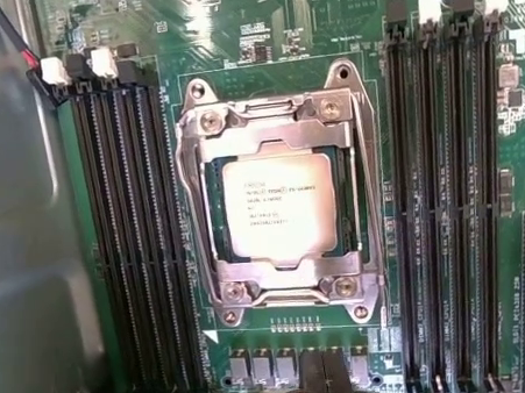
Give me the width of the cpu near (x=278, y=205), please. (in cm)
4

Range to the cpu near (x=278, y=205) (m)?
0.18

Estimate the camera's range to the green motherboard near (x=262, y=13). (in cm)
17

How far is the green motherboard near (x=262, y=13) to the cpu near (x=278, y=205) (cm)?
7

